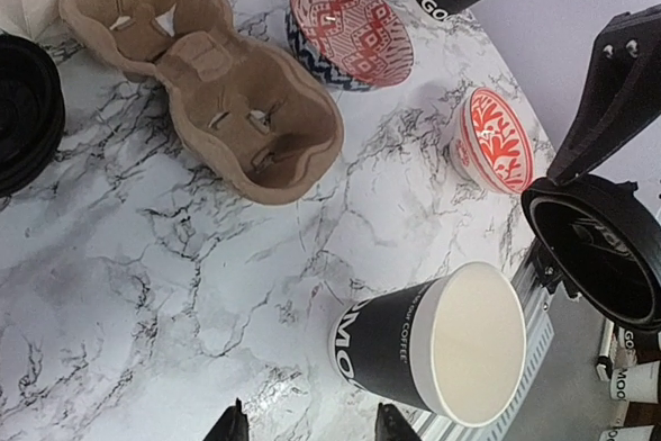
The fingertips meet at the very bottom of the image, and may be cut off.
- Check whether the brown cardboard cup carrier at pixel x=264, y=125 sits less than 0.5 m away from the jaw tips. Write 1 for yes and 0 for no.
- 1
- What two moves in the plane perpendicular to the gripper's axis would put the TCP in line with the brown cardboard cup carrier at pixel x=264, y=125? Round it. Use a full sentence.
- To center the brown cardboard cup carrier at pixel x=264, y=125 on the tool axis, the gripper moves 0.03 m left and 0.04 m up.
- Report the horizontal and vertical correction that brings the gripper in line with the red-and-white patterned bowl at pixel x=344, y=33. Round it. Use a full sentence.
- To aim the arm at the red-and-white patterned bowl at pixel x=344, y=33, jog it 0.03 m right and 0.12 m up.
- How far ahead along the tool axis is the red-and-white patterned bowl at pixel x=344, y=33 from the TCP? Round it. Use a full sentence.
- The forward offset of the red-and-white patterned bowl at pixel x=344, y=33 from the gripper's fingertips along the approach axis is 0.30 m.
